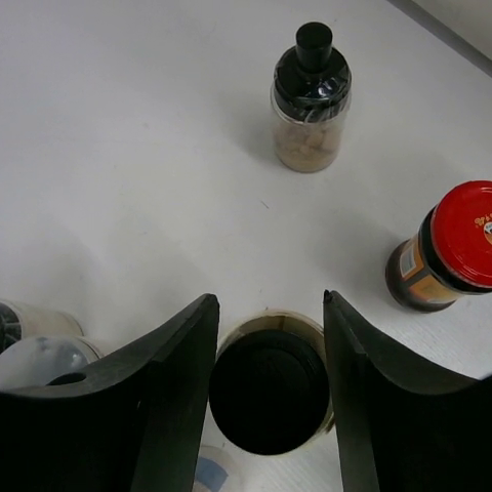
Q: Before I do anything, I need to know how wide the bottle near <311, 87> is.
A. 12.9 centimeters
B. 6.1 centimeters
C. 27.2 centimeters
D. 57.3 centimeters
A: B.
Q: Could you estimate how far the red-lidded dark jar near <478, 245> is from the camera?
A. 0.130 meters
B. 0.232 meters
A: B.
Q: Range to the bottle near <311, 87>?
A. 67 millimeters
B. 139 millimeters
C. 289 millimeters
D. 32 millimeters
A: C.
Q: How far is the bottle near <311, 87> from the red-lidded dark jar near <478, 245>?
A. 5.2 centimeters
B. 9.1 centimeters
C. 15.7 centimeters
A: C.
